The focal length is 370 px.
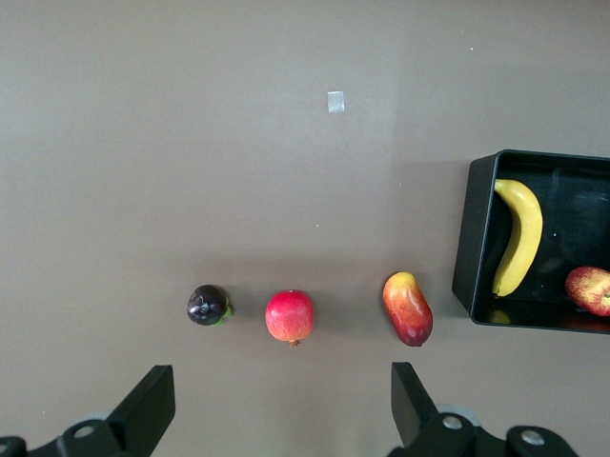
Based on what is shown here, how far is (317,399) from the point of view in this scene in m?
0.636

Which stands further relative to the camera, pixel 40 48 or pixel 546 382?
pixel 546 382

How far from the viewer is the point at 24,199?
58.6cm

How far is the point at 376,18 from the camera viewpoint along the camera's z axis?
537 mm

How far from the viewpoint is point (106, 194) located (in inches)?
22.96

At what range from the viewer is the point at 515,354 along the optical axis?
62.2 centimetres

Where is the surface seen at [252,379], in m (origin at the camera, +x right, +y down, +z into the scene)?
(-0.096, 0.252, 0.632)

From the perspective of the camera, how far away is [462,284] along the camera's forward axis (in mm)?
551

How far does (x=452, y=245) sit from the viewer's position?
1.946ft

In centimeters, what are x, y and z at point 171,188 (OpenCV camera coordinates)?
(-21.6, -6.9, 58.1)

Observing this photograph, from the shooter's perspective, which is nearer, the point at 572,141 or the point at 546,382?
the point at 572,141

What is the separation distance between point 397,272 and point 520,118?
301 millimetres

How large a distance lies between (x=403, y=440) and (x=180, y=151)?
535 mm

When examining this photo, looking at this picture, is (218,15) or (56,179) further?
(56,179)

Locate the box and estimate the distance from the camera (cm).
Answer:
(472, 248), 52.8 cm

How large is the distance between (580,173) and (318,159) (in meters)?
0.408

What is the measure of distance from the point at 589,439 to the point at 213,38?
35.93 inches

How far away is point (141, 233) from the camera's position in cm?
59.3
